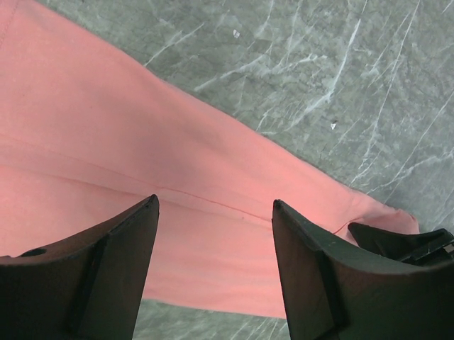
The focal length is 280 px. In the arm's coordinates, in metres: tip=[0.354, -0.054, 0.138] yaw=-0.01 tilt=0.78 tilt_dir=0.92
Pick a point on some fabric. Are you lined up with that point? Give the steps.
Fabric: pixel (100, 136)
Where the gripper would land if it went straight down: (150, 157)
Gap right in the image ≈ -0.040 m
Gap up in the image ≈ 0.023 m
Image right, in the arm's axes = (cos(yaw), sin(yaw)) = (cos(-0.01), sin(-0.01)) = (1.000, -0.010)
Image up, in the arm's axes = (-sin(yaw), cos(yaw)) = (0.010, 1.000)
Move = gap right · image right + gap up · image up = -0.040 · (1.000, -0.010) + 0.023 · (0.010, 1.000) = (-0.040, 0.023) m
Target = tip + move = (0.354, -0.054) + (-0.040, 0.023) = (0.314, -0.031) m
Distance to move = √((-0.040)² + 0.023²) = 0.046 m
Lined up (within 0.02 m)? 0.046 ≥ 0.02, so no
